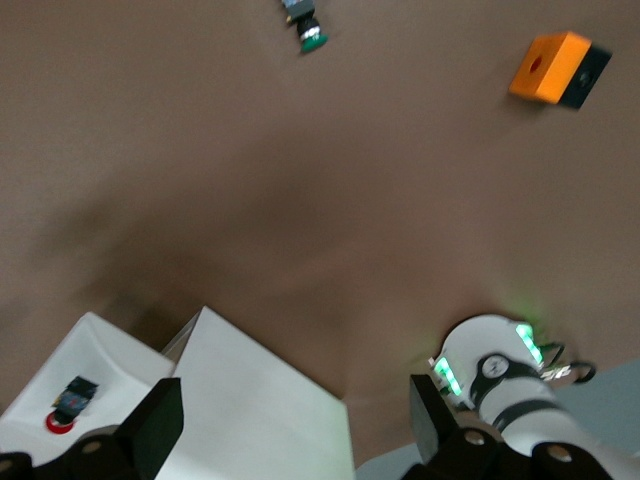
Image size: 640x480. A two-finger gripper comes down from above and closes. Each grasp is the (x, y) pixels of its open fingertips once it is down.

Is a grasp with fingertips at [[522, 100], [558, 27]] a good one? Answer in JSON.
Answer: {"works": true}

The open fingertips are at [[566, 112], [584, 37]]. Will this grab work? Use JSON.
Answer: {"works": true}

